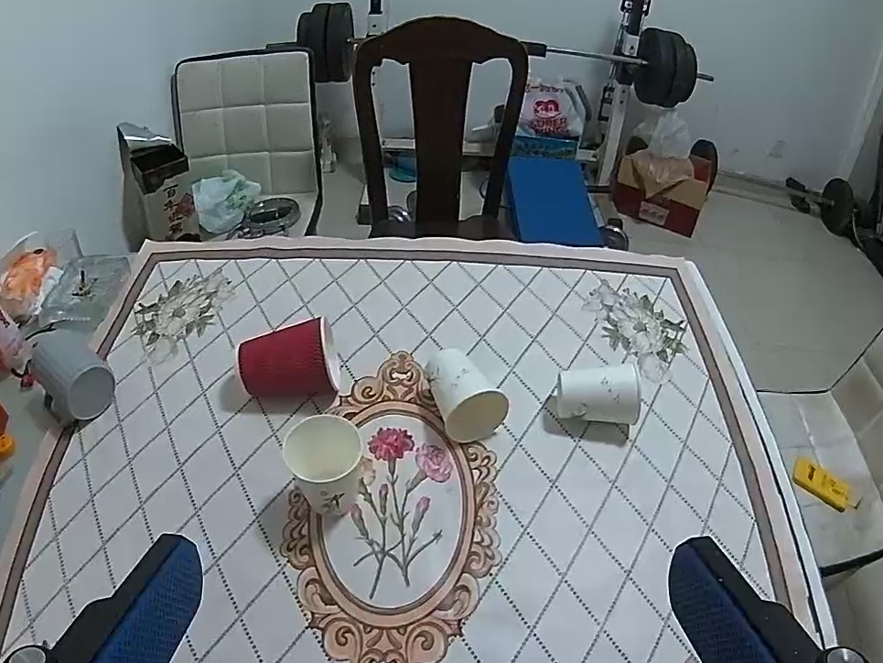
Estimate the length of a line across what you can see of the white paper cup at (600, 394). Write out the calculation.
True size: about 9.3 cm
Opposite edges: (555, 394), (640, 394)
Size in pixels = 640 - 555 = 85 px
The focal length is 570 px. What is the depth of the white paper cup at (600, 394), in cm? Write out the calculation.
Depth = focal length * true size / size in pixels = 570 * 9.3 / 85 = 62.4 cm
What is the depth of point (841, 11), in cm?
170.7
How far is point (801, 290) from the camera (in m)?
2.00
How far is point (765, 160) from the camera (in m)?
2.40
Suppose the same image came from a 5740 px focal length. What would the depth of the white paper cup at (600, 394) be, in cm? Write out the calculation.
Depth = focal length * true size / size in pixels = 5740 * 9.3 / 85 = 628.0 cm
